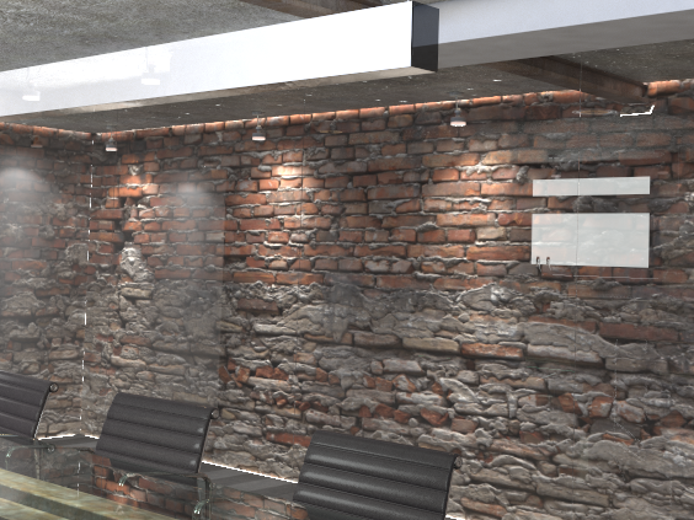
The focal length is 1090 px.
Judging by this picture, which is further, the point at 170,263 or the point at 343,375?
the point at 170,263

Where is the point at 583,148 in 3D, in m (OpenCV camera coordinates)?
(0.91, -0.43, 4.18)

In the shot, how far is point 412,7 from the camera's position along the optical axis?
182cm

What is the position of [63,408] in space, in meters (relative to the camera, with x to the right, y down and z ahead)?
(-1.66, 0.87, 6.43)

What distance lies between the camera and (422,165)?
15.4 ft

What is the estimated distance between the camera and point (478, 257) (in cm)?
450

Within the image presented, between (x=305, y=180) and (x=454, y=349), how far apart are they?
45.4 inches

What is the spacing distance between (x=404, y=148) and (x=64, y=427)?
2910 mm

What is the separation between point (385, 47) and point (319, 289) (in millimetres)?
3275

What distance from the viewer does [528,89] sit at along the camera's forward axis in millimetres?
4352

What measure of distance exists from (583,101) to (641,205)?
1.56 ft

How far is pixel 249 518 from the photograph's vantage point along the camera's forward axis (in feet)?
8.19

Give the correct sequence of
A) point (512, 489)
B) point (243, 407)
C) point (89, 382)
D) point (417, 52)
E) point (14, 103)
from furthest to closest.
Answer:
point (89, 382) → point (243, 407) → point (512, 489) → point (14, 103) → point (417, 52)

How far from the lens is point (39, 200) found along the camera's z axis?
6660mm

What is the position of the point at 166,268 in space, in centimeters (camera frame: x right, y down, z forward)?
(-96, 4, 583)

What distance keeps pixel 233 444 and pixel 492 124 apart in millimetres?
2119

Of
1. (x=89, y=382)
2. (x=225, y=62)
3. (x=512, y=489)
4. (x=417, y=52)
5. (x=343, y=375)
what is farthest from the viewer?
(x=89, y=382)

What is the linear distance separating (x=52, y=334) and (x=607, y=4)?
4.39 meters

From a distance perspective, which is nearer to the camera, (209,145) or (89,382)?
(209,145)

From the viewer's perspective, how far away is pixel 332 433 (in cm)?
295

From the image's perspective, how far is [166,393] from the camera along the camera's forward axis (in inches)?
229

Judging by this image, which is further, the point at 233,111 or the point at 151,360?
the point at 151,360

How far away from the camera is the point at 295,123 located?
522 centimetres
